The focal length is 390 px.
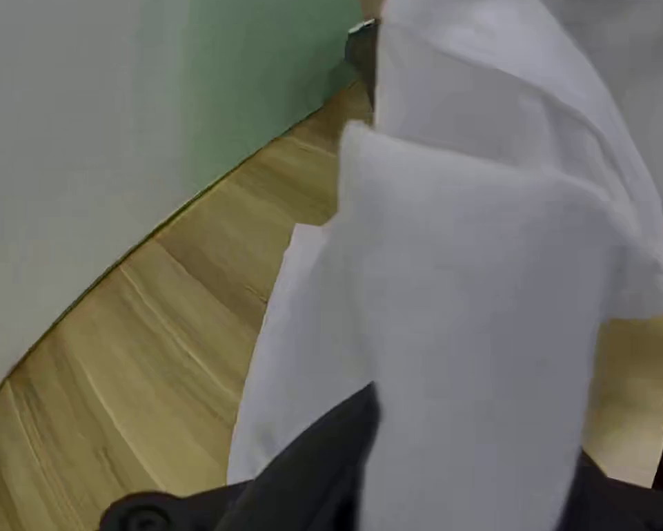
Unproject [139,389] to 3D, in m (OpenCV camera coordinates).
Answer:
(-0.238, 0.154, 0.442)

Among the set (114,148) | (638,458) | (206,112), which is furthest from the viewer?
(206,112)

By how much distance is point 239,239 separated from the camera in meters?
0.57

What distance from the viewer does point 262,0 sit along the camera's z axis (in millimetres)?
584

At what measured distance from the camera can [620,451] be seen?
277 millimetres

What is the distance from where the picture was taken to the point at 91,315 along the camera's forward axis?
53.2 centimetres

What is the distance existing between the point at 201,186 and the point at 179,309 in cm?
24.0

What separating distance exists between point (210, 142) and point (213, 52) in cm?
14.9

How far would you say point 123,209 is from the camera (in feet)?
1.87

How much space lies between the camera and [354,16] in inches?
28.94

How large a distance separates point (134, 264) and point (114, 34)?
0.34m

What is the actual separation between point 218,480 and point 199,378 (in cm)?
12.0

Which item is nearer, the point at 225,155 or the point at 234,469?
the point at 234,469

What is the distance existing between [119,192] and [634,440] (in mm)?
722

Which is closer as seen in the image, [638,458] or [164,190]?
[638,458]

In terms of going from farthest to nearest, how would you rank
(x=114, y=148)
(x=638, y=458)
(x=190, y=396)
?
(x=114, y=148), (x=190, y=396), (x=638, y=458)

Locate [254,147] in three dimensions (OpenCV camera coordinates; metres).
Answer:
(-0.148, -0.211, 0.703)

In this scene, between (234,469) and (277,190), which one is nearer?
(234,469)

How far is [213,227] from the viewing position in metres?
0.60

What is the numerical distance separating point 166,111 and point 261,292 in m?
0.32

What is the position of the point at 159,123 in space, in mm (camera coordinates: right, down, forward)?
(-278, -205, 560)

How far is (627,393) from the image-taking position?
30.7 centimetres

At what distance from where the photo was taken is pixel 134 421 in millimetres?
417
